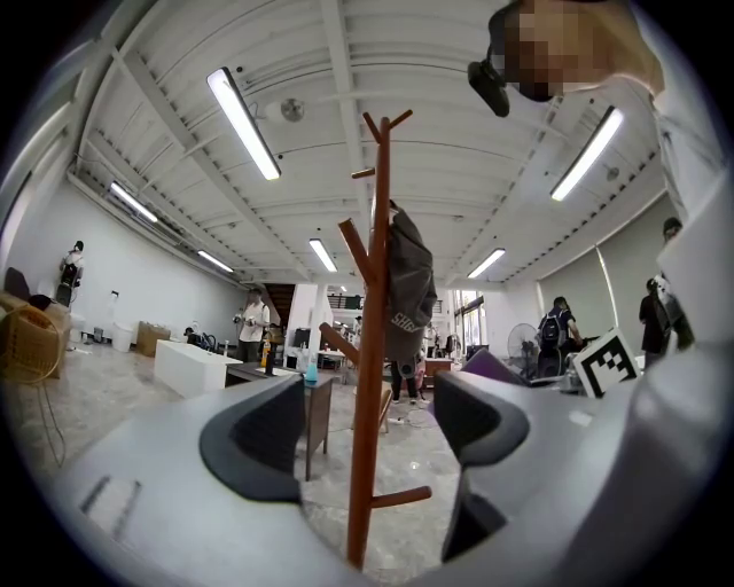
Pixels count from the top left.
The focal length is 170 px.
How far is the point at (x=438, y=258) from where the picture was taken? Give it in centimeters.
343.0 cm

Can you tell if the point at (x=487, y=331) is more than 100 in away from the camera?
yes

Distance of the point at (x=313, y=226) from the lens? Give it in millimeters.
2695 mm

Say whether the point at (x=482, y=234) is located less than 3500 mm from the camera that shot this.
yes

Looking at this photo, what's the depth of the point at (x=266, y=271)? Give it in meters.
4.349 m

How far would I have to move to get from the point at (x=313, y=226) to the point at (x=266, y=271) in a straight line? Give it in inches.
102.4 in

